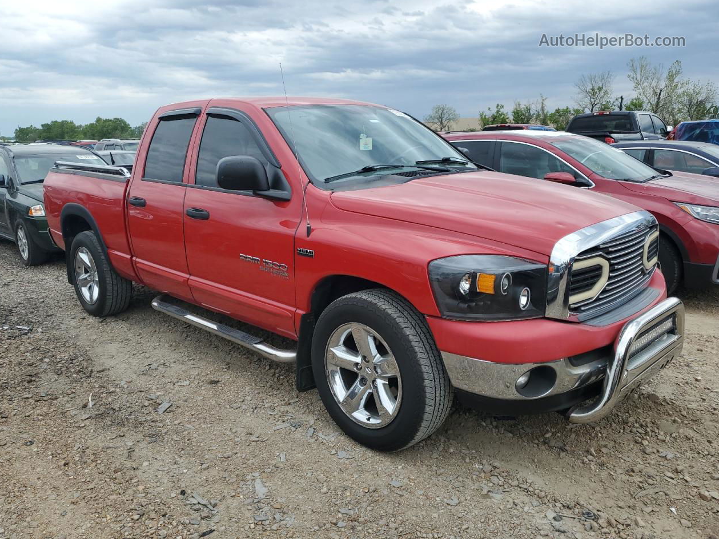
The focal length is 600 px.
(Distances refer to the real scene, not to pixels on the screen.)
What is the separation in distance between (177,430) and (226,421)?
0.29 meters

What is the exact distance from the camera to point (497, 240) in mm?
2803

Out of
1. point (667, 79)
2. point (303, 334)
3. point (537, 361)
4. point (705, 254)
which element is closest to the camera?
point (537, 361)

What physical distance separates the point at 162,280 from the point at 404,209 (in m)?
2.38

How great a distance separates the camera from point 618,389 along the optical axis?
2806 millimetres

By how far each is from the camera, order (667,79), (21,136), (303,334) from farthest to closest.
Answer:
(21,136), (667,79), (303,334)

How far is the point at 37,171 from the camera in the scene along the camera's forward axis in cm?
918

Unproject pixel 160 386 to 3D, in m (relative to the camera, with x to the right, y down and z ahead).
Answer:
(-1.39, 0.82, 4.22)

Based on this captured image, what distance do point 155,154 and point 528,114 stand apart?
46932 millimetres

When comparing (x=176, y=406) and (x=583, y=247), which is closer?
(x=583, y=247)

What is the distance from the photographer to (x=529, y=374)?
2.79m

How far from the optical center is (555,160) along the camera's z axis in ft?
21.4

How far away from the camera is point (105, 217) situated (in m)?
5.16

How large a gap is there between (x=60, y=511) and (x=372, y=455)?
1544 mm

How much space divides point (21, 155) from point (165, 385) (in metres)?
6.82

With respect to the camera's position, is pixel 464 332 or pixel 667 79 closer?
pixel 464 332

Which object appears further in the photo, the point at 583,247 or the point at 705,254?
the point at 705,254

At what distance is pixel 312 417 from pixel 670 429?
2.08 m

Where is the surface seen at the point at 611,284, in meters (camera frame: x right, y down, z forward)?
(1.26, 0.08, 3.03)

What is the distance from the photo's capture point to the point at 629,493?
291 centimetres

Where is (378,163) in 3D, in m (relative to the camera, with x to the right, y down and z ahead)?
(0.12, -0.67, 3.80)

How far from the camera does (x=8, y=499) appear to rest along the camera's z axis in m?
2.97

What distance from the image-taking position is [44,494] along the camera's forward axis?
300 centimetres
